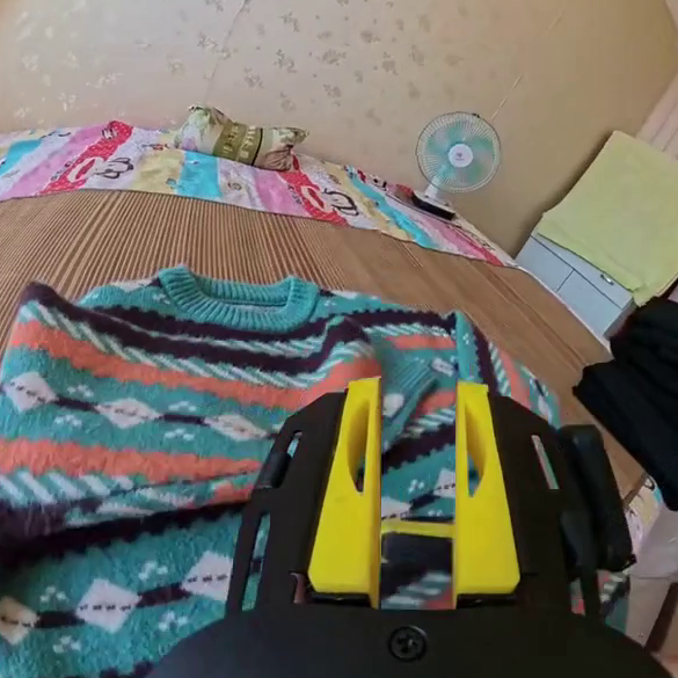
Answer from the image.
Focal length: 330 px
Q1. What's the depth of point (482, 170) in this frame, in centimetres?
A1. 172.1

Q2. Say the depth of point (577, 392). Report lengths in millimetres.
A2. 755

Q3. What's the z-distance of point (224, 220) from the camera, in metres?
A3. 0.886

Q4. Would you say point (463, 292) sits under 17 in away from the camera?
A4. no

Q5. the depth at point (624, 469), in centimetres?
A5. 55.5

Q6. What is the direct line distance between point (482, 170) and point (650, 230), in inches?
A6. 65.0

